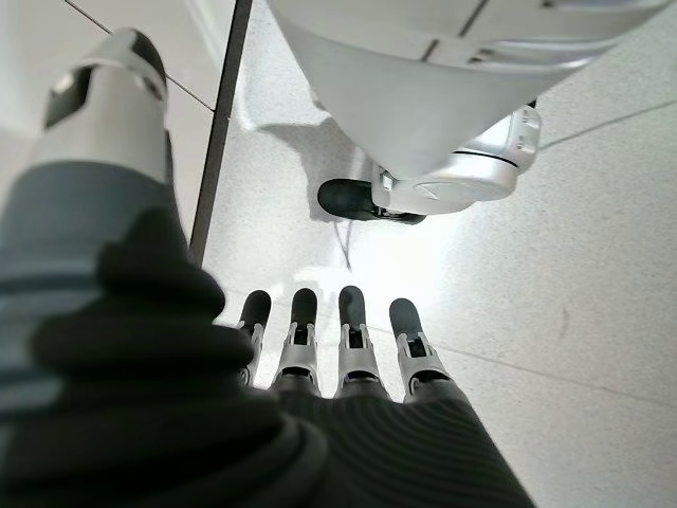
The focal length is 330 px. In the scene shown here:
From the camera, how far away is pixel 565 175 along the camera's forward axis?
590 millimetres

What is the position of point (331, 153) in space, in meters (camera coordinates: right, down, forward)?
(0.026, -0.136, 0.541)

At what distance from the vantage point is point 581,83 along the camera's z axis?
59.4 cm

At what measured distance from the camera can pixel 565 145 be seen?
0.596 meters

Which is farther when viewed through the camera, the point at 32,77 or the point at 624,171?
the point at 624,171

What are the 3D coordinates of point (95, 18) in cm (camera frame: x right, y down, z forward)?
(-19.3, -19.2, 29.9)

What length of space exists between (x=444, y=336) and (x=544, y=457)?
9.77 inches

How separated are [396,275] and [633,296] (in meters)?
0.392

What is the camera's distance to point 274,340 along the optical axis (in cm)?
54.3

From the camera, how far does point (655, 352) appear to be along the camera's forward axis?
1.879 ft

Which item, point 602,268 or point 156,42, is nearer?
point 156,42

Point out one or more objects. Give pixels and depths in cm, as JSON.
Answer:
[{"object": "pale floor", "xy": [592, 245], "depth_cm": 58.2}]

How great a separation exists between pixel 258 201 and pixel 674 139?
71.1 centimetres

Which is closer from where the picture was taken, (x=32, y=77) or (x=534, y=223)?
(x=32, y=77)

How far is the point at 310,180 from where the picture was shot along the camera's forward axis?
21.45 inches

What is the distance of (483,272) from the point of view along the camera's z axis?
598 mm

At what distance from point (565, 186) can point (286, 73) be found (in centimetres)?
51.4

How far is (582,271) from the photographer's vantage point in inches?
23.08
